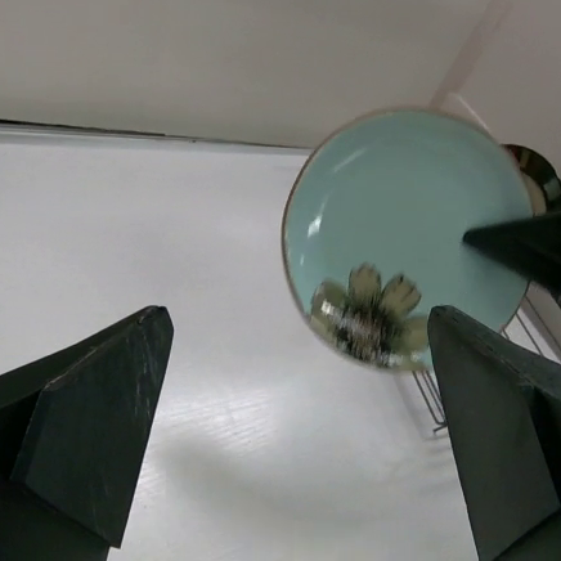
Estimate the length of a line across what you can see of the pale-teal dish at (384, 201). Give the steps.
True span ~ 18.7 cm
Edges: (406, 110), (406, 368)
Span in the image = 368 - 110 = 258 px
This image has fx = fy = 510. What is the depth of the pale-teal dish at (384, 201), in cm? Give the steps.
Distance = focal length * true span / span in the image = 510 * 18.7 / 258 = 37.0 cm
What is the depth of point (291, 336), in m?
0.577
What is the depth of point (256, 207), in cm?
69.7
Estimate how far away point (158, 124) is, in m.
0.714
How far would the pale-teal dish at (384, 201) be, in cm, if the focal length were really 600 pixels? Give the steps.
Distance = focal length * true span / span in the image = 600 * 18.7 / 258 = 43.5 cm
